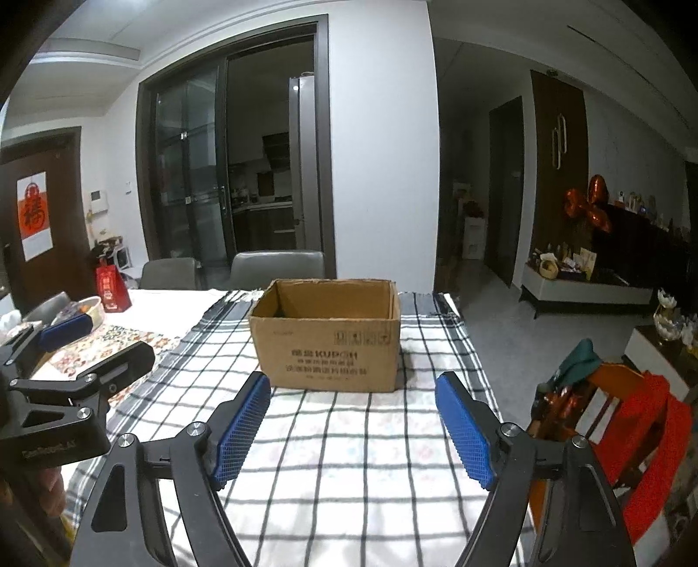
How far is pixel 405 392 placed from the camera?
436mm

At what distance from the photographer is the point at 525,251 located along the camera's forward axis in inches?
85.72

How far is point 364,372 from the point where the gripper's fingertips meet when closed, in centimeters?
29.6

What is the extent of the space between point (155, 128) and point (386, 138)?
1.757 meters

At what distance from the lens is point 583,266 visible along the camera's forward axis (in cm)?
176.0

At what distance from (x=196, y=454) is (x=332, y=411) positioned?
0.360 metres

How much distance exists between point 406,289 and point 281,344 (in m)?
1.289

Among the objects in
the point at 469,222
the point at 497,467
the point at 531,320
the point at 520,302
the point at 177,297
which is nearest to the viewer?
the point at 497,467

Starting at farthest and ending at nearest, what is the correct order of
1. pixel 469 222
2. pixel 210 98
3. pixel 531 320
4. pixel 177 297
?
pixel 469 222 → pixel 531 320 → pixel 210 98 → pixel 177 297

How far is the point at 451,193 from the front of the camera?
130.62 inches

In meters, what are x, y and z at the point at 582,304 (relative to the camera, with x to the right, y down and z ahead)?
(2.211, 0.035, 1.891)

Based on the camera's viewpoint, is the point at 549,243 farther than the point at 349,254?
Yes

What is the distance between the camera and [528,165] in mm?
1903

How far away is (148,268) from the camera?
92.7 centimetres

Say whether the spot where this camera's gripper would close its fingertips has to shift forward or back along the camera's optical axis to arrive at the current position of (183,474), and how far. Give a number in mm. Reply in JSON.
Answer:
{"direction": "back", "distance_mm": 72}

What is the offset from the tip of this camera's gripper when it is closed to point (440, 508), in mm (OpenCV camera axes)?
(105, 216, 112)

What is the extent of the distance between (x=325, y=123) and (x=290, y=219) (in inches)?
89.29

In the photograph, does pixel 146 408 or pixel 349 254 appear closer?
pixel 146 408

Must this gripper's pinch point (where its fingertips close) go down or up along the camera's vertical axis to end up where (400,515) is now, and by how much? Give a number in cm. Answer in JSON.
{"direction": "down", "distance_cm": 21.8}

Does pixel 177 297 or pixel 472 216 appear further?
pixel 472 216

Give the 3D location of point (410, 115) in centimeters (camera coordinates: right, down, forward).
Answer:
(30.5, -97.8, 115.7)

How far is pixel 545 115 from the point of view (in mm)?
1470

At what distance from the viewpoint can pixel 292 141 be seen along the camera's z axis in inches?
59.21

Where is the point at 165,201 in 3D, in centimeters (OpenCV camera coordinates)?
(-143.4, -75.9, 159.7)

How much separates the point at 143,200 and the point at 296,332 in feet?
6.780

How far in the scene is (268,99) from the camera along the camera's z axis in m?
2.759

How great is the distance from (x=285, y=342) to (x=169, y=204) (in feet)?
6.350
